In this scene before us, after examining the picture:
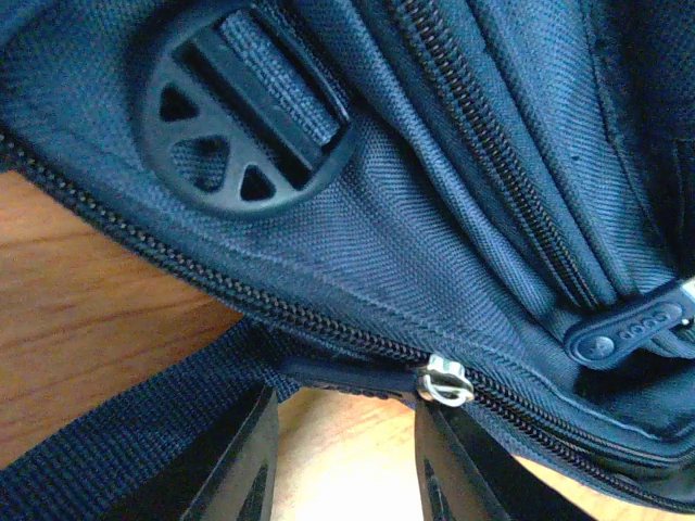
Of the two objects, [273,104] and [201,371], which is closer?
[273,104]

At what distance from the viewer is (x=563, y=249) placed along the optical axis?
8.7cm

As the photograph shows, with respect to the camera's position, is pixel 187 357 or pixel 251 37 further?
pixel 187 357

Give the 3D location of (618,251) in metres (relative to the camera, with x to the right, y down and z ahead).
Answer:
(0.059, -0.002, 0.090)

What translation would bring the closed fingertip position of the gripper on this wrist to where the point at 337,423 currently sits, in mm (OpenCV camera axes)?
(-2, 7, 13)

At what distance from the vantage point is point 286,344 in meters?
0.10

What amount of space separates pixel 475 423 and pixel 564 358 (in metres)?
0.06

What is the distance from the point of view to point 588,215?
8.2 centimetres

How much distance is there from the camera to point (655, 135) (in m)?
0.08

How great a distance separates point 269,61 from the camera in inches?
2.61

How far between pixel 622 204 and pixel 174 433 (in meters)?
0.10

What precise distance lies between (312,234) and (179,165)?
0.081 ft

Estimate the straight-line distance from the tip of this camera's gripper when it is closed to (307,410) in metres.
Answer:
0.01

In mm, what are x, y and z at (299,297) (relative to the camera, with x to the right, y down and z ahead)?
(-8, 6, 75)

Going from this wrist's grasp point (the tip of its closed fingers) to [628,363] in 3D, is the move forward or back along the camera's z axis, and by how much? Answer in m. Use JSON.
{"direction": "forward", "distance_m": 0.030}

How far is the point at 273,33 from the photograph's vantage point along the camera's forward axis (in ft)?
0.22

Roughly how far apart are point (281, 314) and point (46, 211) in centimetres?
5.1

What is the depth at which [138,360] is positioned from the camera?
85 millimetres

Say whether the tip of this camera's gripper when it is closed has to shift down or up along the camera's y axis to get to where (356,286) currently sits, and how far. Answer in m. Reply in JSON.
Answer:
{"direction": "up", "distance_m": 0.030}

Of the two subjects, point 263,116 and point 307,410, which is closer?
point 263,116

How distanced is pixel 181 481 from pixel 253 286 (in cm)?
3.1

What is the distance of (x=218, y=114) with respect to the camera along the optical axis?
59mm

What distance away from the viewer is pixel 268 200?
64 millimetres

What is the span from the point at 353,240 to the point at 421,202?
0.062 feet

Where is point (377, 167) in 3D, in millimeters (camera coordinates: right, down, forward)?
(7, -18, 82)
